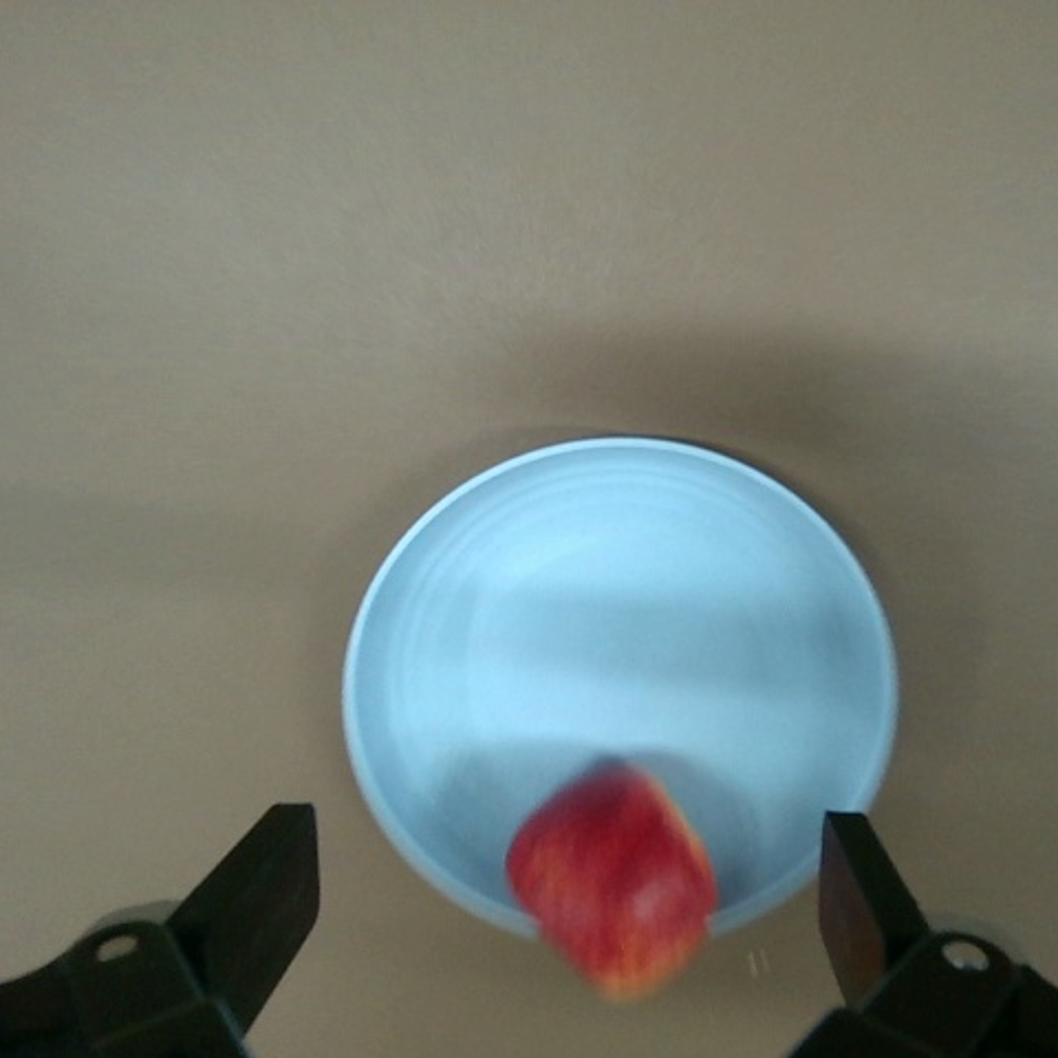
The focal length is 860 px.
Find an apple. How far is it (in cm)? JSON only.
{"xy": [609, 871], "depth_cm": 28.0}
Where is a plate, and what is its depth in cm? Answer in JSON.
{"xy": [633, 600], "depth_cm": 32.0}
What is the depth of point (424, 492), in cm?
31.7
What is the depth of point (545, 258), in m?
0.297
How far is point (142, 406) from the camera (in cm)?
30.8
